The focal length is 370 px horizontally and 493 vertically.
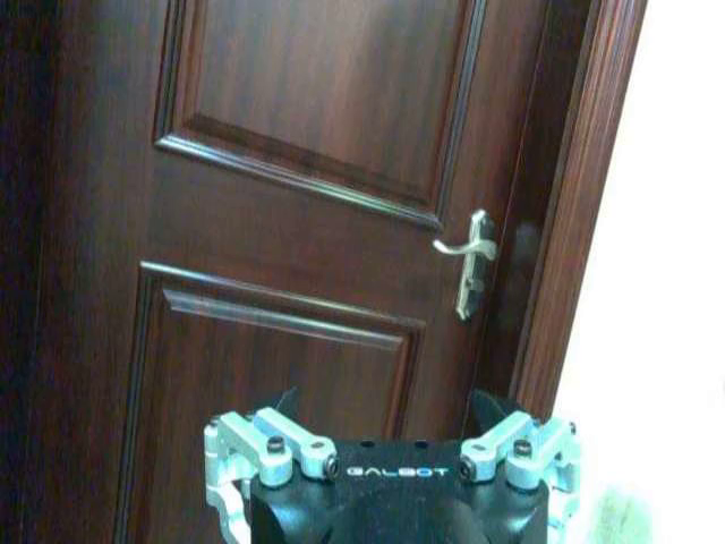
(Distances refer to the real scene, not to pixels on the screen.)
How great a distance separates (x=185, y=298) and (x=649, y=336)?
740 mm

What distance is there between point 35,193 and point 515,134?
0.680 m

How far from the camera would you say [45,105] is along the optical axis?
440mm

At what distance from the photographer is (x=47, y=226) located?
47.0cm

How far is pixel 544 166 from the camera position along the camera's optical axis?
579 mm

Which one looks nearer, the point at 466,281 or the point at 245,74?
the point at 245,74

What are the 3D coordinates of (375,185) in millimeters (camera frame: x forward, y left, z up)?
(577, -15, 106)

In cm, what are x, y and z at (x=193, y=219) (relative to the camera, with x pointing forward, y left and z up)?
(51.8, 24.2, 6.0)

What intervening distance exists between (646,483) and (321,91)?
754 millimetres

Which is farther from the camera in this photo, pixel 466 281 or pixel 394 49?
pixel 466 281

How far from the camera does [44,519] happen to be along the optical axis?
0.535m

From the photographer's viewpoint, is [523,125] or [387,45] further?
[523,125]

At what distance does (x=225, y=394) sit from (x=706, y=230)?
2.629 ft

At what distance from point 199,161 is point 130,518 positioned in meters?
0.422

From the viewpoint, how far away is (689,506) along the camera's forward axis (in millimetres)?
692

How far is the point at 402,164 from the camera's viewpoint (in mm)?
583

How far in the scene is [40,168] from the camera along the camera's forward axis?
444 mm

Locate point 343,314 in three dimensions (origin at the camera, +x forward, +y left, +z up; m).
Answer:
(0.594, 0.035, -0.046)

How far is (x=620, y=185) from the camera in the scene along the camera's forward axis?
563 mm

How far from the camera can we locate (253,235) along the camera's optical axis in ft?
1.776

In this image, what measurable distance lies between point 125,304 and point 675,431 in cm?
91.6
